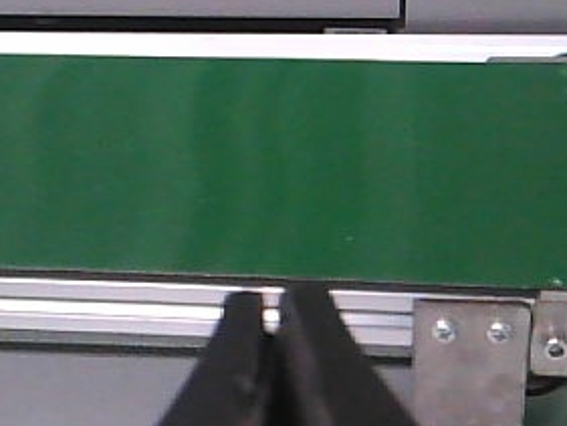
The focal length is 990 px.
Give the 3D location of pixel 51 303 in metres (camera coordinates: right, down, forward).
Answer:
(-0.071, 0.028, 0.311)

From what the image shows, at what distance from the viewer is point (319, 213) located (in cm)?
33.0

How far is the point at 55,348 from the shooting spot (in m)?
0.365

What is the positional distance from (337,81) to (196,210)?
0.345 ft

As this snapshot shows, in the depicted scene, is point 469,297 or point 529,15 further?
point 529,15

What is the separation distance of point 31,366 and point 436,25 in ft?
1.142

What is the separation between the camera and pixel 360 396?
0.090 m

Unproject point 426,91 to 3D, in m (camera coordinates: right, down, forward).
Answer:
(0.058, -0.049, 0.397)

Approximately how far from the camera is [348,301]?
0.301 meters

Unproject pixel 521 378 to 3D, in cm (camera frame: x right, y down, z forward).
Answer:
(7.1, 4.8, 30.6)

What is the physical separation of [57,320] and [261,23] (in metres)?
0.350

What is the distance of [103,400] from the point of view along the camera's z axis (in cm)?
36.3

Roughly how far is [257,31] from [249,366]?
54.6cm

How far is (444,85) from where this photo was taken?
0.402 meters

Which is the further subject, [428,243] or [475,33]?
[475,33]

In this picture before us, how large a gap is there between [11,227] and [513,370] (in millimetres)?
164

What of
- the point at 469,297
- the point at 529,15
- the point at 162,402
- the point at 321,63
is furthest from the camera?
the point at 529,15

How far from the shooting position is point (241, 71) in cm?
41.6

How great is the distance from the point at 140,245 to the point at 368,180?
0.272ft

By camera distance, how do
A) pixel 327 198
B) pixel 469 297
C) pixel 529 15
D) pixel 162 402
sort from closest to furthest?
pixel 469 297 < pixel 327 198 < pixel 162 402 < pixel 529 15

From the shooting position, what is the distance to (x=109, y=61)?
16.86 inches

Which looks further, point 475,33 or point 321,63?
point 475,33

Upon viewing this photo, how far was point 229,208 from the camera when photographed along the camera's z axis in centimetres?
33.4
